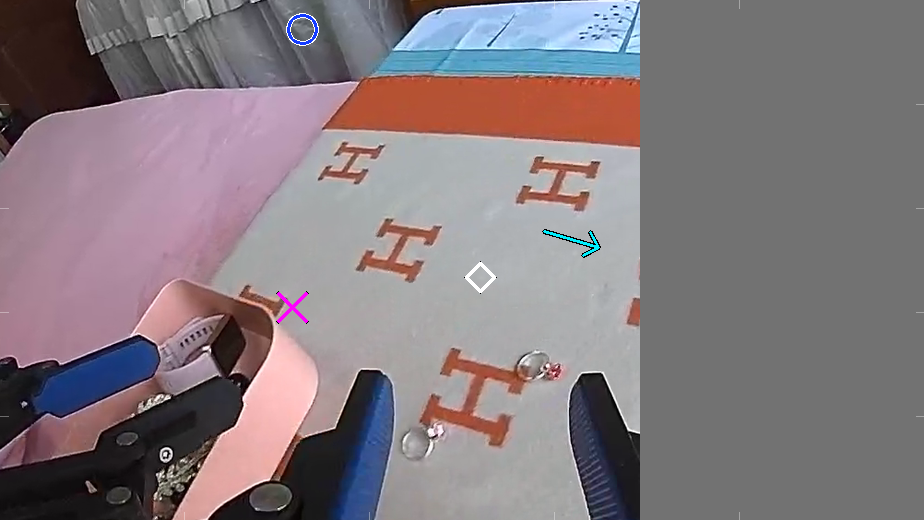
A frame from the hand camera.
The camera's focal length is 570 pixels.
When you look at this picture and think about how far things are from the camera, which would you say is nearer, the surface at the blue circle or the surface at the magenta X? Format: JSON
{"result": "surface at the magenta X"}
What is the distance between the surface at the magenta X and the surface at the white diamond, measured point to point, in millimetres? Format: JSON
{"result_mm": 127}
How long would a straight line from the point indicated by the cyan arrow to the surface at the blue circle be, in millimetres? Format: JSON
{"result_mm": 1372}
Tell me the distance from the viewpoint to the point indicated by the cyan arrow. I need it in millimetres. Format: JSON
{"result_mm": 280}
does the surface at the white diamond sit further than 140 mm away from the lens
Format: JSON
{"result": true}
